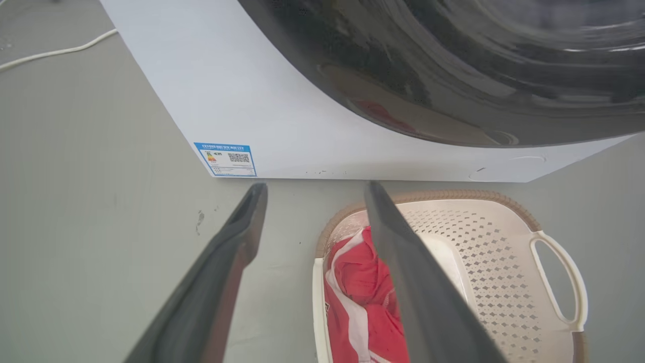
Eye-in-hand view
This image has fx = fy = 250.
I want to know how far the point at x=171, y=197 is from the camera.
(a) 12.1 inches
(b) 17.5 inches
b
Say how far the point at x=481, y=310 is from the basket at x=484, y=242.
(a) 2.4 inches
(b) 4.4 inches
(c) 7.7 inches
b
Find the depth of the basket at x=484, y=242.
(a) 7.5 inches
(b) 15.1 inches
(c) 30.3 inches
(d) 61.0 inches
b
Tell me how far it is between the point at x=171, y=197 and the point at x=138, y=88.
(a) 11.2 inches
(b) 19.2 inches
a
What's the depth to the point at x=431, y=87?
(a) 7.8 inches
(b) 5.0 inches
a
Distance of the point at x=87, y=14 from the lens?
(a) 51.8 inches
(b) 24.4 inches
b
